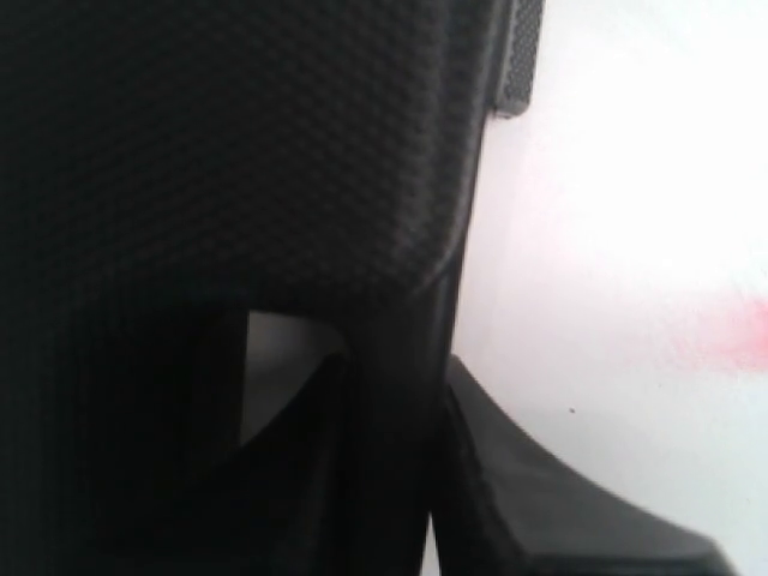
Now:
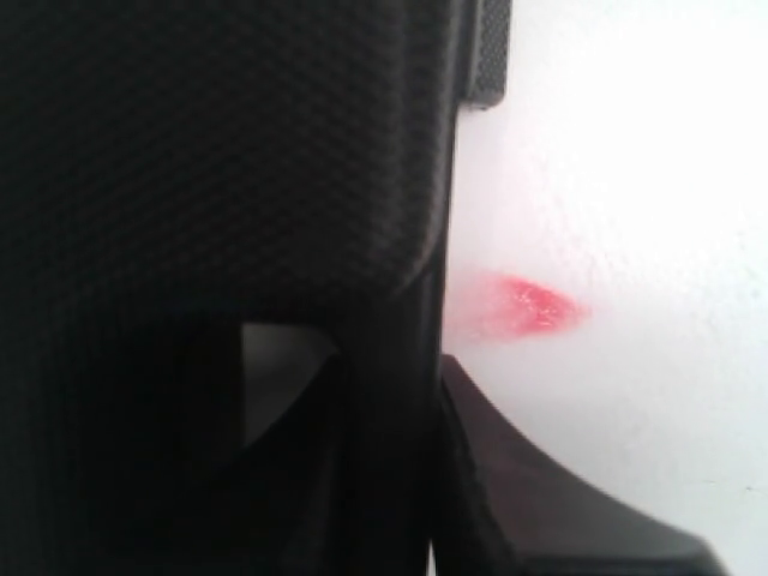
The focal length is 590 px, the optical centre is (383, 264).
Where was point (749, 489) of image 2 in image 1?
out of view
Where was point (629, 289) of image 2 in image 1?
out of view
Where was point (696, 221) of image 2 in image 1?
out of view
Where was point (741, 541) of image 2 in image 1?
out of view
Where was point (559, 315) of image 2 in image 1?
out of view
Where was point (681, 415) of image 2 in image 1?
out of view
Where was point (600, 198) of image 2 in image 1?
out of view
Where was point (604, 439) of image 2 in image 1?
out of view
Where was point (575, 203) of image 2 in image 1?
out of view
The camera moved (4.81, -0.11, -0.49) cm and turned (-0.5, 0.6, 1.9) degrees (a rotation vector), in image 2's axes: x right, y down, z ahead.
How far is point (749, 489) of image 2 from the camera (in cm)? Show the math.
Match in image 1: out of view, so can't triangulate
Depth by eye ~ 12.8 cm
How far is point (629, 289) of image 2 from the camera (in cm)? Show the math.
Match in image 1: out of view, so can't triangulate
Depth by eye ~ 12.1 cm
